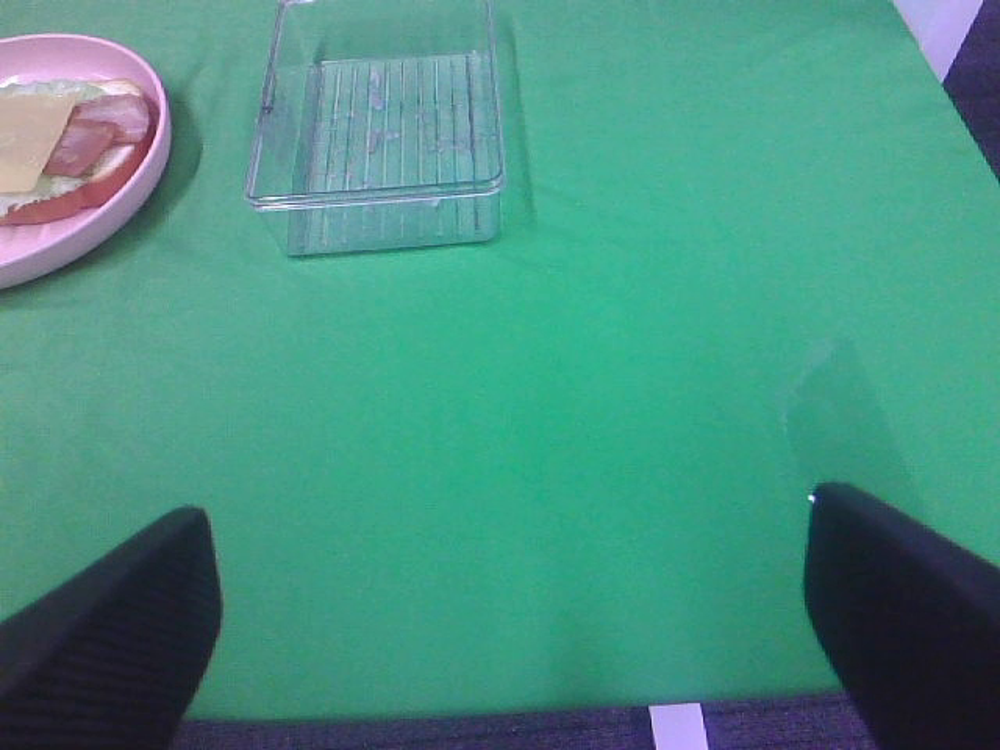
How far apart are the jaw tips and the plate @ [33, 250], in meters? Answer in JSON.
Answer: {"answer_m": 0.380}
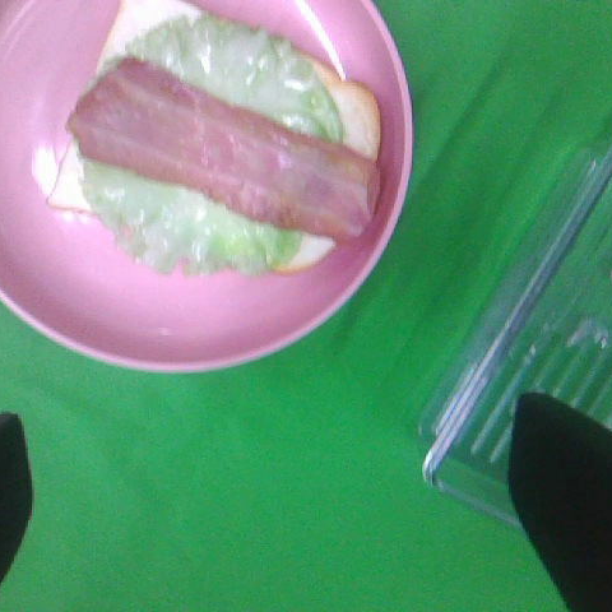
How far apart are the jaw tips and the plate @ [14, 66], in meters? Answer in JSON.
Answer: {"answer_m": 0.236}
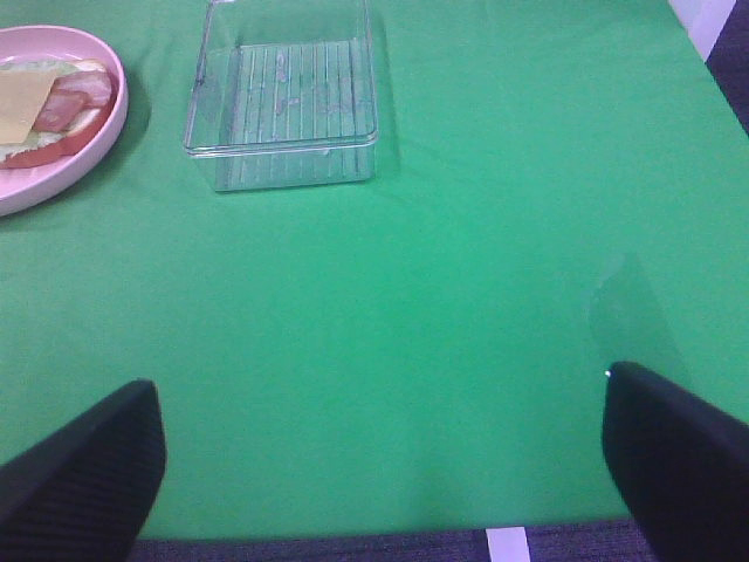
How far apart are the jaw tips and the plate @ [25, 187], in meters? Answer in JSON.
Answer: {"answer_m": 0.380}
